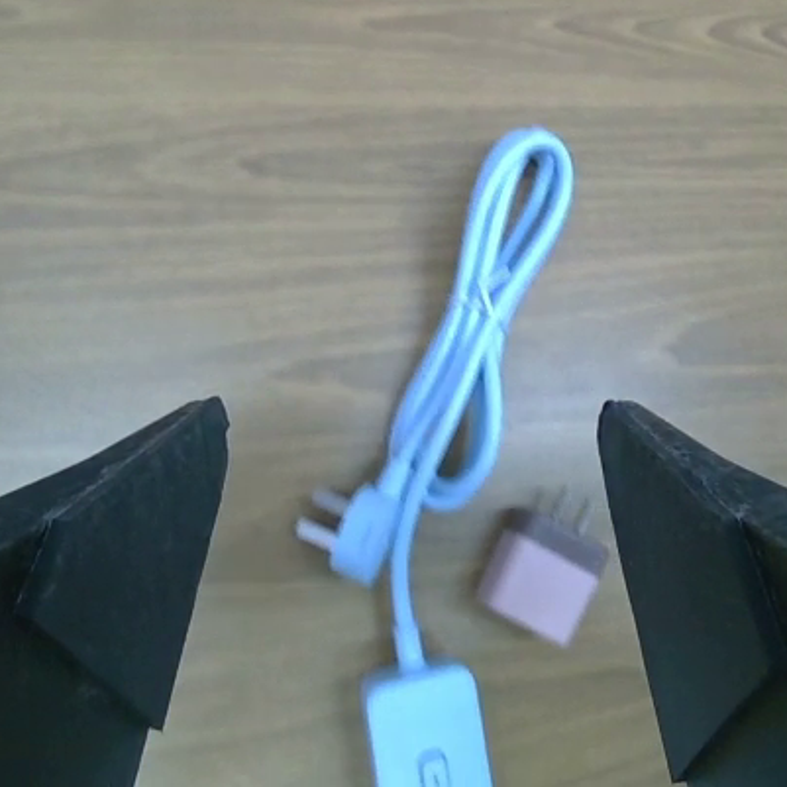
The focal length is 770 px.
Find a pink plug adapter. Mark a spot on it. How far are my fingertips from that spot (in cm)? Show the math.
Where the fingertips would meet: pixel (412, 414), depth ≈ 14.9 cm
Pink plug adapter: pixel (544, 570), depth ≈ 31.7 cm
Forward = object depth − fingertip depth = 31.7 − 14.9 = 16.8 cm
Right of the fingertips ≈ 4.8 cm
Down from the fingertips ≈ 8.3 cm
Straight-line distance = √(forward² + right² + down²) = √(16.8² + 4.8² + 8.3²) = 19.3 cm
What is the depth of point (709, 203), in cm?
39.9
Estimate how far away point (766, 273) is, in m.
0.402
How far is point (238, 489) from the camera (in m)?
0.315
